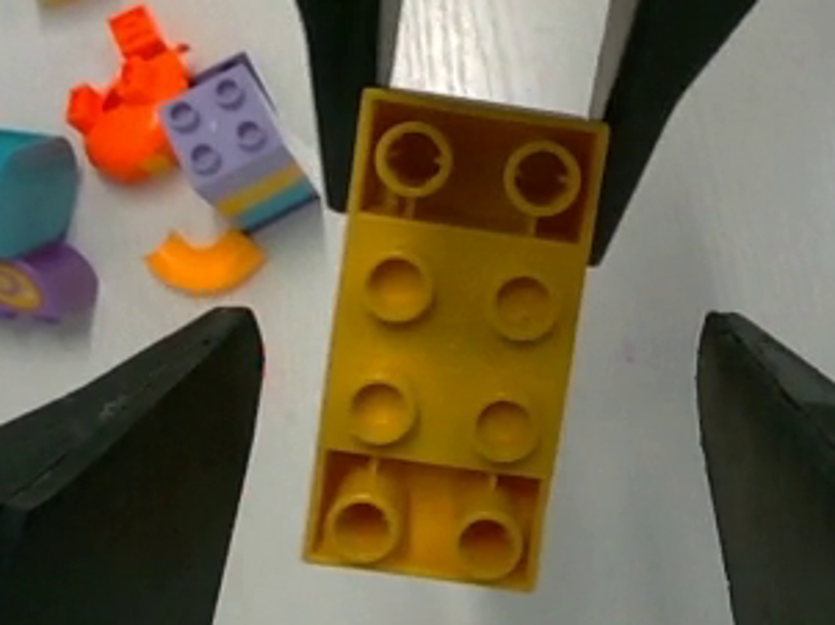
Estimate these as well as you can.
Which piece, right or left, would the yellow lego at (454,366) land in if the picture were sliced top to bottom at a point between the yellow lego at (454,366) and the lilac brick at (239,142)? Right
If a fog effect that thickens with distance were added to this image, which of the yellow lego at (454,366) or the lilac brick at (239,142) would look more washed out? The lilac brick
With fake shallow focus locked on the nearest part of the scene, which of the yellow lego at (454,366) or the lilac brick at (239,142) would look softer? The lilac brick
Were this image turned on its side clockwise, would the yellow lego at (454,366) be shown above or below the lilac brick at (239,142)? Below
